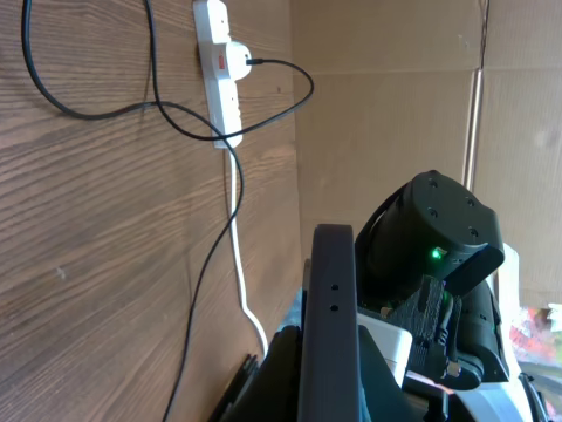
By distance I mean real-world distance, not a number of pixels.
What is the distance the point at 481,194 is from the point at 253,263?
57.7 centimetres

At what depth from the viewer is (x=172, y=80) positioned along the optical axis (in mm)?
490

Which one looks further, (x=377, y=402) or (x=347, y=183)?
(x=347, y=183)

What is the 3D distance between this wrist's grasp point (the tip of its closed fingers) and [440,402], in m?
0.148

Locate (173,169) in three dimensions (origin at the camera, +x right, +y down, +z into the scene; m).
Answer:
(-0.135, -0.053, 0.499)

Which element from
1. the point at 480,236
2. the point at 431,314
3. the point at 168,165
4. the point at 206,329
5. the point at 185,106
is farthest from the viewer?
the point at 206,329

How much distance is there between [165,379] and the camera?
500 mm

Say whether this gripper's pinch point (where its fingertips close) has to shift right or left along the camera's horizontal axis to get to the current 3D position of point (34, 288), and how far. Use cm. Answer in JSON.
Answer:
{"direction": "left", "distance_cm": 20.8}

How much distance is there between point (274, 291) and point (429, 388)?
69.7 cm

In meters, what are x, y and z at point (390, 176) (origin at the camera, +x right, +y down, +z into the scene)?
(0.279, -0.088, 0.950)

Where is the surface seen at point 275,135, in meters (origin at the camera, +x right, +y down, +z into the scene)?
(-0.010, -0.169, 0.857)

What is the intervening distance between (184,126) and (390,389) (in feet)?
1.634

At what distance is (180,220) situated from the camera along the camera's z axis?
0.521 meters

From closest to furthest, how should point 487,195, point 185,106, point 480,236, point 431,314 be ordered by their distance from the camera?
point 431,314
point 480,236
point 185,106
point 487,195

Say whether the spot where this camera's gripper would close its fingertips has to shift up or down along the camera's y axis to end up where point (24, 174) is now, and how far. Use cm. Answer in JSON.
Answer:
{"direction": "up", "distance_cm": 6.3}

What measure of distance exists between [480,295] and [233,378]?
53.4cm

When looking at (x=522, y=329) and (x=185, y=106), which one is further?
(x=522, y=329)

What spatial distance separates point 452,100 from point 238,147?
0.524 m

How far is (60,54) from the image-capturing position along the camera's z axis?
340 millimetres

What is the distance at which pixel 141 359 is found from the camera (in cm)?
45.4

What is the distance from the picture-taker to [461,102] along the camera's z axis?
0.846m

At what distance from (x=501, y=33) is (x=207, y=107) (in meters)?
0.662

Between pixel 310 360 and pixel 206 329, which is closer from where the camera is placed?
pixel 310 360

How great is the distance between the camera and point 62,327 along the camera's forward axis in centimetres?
35.3

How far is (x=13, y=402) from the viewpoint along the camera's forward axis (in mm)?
313

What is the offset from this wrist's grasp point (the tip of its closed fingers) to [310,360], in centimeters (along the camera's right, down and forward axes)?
(-0.2, -0.6, -2.4)

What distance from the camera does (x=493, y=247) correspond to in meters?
0.208
